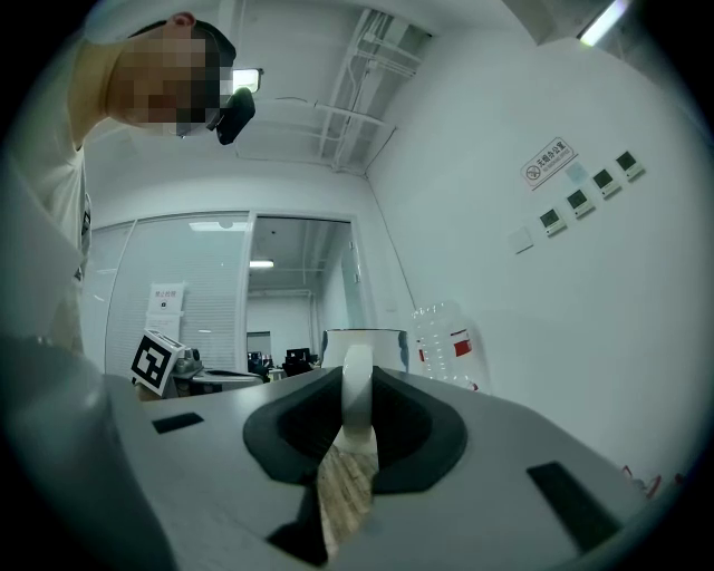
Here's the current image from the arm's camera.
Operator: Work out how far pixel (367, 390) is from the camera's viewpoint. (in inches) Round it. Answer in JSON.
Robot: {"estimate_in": 3}
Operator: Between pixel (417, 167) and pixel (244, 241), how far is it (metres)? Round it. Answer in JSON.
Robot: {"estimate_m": 1.42}
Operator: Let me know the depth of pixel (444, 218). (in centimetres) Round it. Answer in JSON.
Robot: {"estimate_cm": 90}
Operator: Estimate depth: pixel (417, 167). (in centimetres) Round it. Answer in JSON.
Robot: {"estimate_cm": 105}
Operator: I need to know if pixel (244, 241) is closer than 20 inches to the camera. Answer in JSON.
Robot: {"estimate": false}
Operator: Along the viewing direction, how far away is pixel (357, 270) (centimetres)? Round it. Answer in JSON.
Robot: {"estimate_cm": 141}
